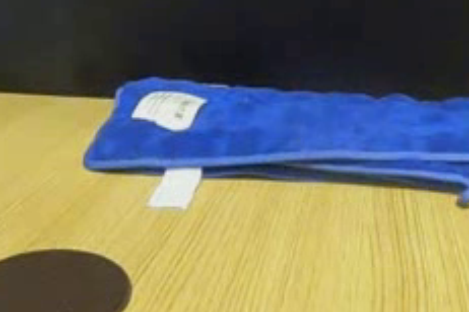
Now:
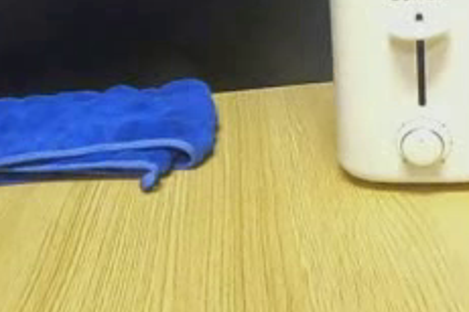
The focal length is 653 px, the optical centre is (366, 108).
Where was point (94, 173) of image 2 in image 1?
[402, 181]
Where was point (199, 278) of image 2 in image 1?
out of view
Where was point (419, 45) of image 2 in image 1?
out of view
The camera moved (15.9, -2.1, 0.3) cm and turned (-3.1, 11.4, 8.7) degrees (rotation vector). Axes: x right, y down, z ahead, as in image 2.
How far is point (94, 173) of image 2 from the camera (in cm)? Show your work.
In image 1: (402, 181)
Lens distortion: too large to triangulate
Estimated depth ≈ 51.8 cm
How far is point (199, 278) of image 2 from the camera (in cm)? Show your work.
In image 1: out of view, so can't triangulate
Estimated depth ≈ 36.2 cm
